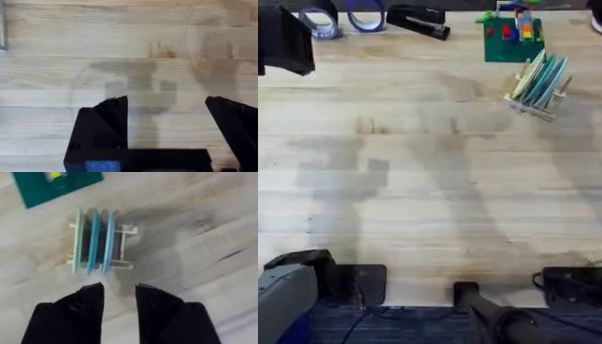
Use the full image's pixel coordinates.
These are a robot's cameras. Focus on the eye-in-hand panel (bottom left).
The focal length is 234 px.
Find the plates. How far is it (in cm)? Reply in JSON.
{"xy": [94, 241], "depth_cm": 34.2}
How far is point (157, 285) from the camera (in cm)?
45.3
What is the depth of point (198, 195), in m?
0.439
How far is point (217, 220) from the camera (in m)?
0.441
